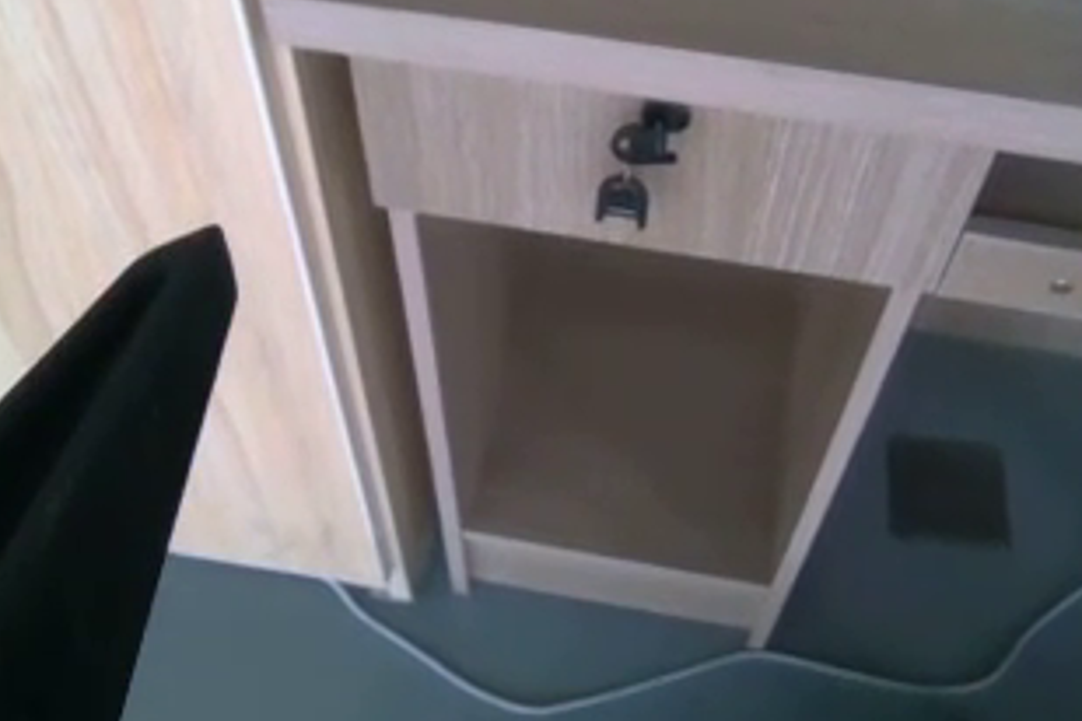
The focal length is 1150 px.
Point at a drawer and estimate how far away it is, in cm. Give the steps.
Pixel: (796, 197)
Edges: (365, 133), (940, 218)
Apparent size = sqrt((940 - 365)**2 + (218 - 133)**2) = 581 px
Real size ~ 27.6 cm
Depth = focal length * real size / apparent size = 1150 * 27.6 / 581 = 54.6 cm
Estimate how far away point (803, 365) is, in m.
0.951
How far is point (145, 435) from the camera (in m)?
0.106
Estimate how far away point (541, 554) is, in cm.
99.7
